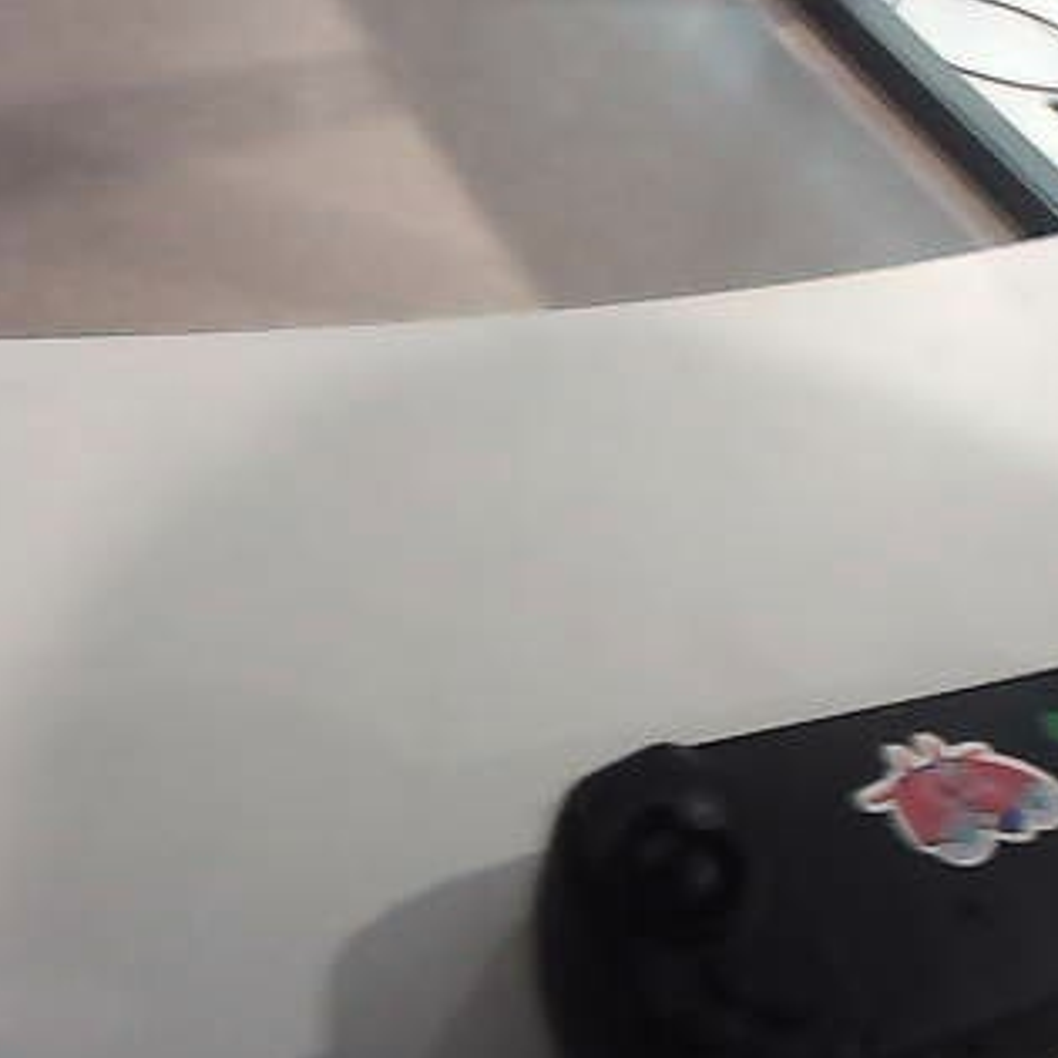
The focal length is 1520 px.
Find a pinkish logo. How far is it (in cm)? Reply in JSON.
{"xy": [958, 797], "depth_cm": 34.1}
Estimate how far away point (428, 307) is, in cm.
156.0
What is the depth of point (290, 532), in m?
0.38
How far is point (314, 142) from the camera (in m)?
1.71
